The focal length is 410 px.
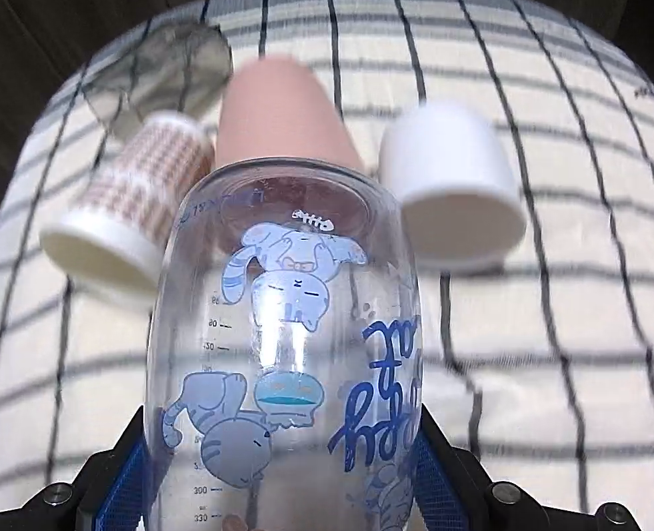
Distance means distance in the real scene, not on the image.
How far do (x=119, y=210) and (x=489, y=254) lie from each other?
6.81 inches

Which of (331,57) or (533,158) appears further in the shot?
(331,57)

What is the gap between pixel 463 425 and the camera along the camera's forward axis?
17.3 centimetres

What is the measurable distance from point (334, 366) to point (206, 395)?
0.03 m

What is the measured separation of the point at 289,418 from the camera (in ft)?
0.24

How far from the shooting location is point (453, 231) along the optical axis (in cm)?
17.7

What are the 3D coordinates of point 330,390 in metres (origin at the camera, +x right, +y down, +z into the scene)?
(0.001, 0.024, 0.076)

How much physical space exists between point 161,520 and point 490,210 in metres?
0.16

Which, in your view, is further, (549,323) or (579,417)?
(549,323)

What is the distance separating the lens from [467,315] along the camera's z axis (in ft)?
0.65

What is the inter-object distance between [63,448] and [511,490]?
216mm

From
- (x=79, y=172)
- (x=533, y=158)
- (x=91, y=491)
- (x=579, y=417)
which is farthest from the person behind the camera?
(x=79, y=172)

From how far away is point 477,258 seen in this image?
0.20m

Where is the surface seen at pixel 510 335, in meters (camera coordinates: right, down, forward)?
(0.093, 0.033, 0.191)

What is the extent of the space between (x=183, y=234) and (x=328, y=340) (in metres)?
0.04

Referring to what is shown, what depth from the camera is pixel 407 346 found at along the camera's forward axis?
3.59 inches

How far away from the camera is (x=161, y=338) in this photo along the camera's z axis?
0.09 metres

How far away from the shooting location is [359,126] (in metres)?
0.26

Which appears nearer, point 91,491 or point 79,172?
point 91,491

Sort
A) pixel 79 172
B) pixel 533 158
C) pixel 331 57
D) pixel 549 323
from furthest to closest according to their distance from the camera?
1. pixel 331 57
2. pixel 79 172
3. pixel 533 158
4. pixel 549 323

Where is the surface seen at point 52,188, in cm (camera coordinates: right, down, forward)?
(-20.7, -6.4, 26.0)

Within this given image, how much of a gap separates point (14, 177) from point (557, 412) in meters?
0.43

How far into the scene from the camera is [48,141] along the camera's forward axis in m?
0.29
